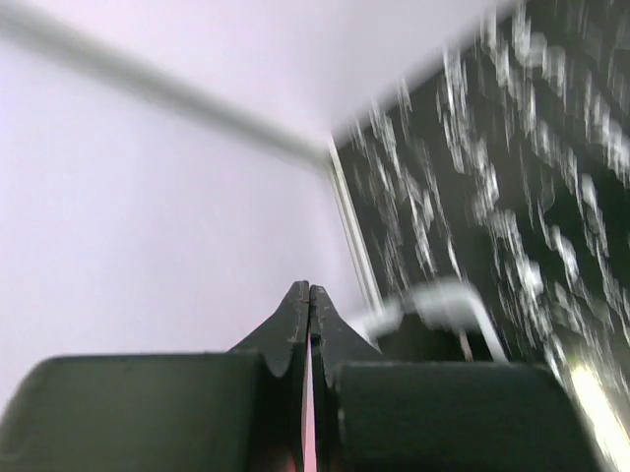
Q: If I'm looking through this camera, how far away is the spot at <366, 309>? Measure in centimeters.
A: 73.9 centimeters
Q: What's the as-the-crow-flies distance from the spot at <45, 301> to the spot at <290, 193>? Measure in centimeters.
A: 45.7 centimeters
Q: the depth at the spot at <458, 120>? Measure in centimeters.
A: 64.4 centimeters
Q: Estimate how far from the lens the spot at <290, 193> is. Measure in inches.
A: 29.4 inches
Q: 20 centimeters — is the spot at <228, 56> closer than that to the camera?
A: no
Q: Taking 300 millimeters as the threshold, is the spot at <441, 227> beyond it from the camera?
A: yes
